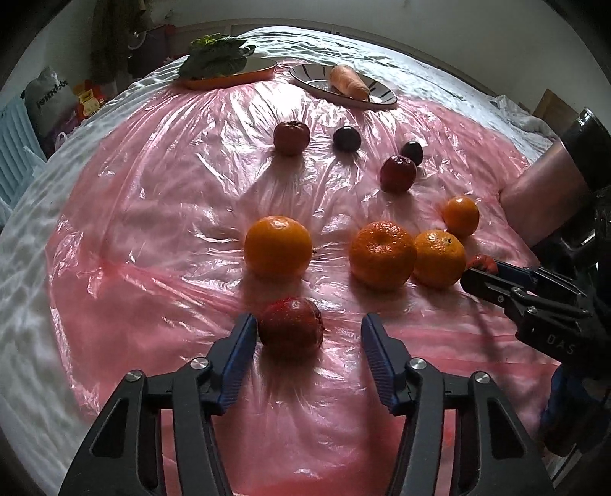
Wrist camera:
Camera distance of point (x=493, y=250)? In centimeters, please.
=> 17.4 cm
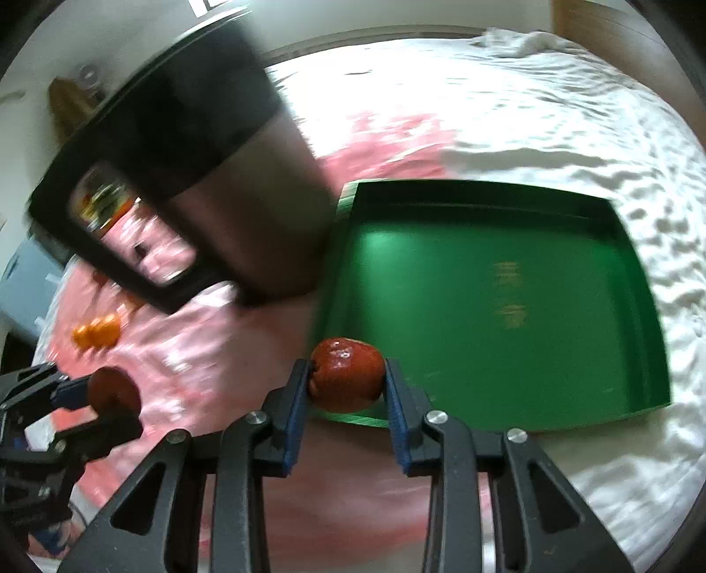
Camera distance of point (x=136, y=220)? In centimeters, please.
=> 40.0 cm
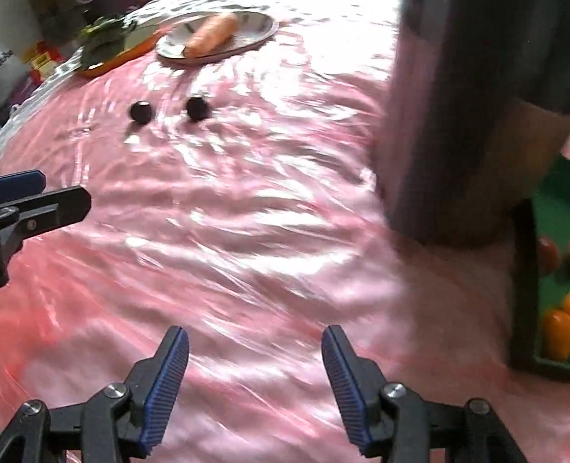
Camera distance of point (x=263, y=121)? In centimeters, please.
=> 26.7 cm
